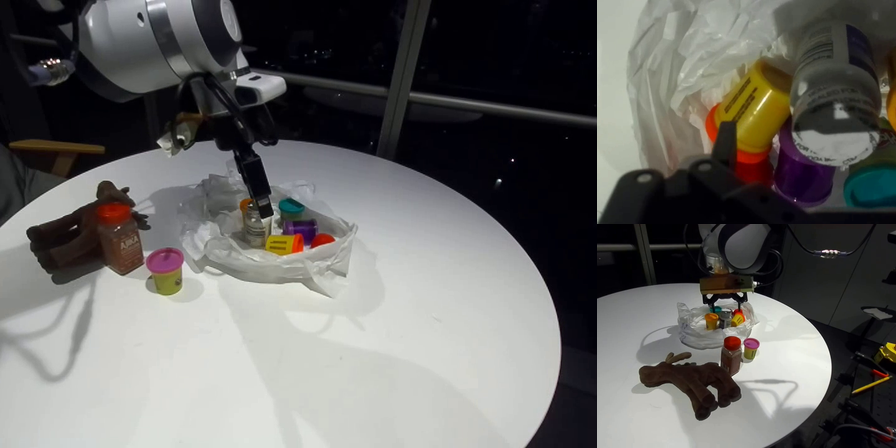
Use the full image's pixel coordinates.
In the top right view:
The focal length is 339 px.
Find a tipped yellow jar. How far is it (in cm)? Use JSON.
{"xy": [756, 103], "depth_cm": 20.8}
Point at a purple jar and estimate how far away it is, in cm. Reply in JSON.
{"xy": [802, 177], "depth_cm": 23.9}
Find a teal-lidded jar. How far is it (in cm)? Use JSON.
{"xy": [886, 186], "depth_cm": 21.1}
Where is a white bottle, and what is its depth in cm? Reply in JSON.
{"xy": [837, 80], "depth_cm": 15.7}
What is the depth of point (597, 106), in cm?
28.4
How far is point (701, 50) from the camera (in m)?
0.212
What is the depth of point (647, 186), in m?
0.103
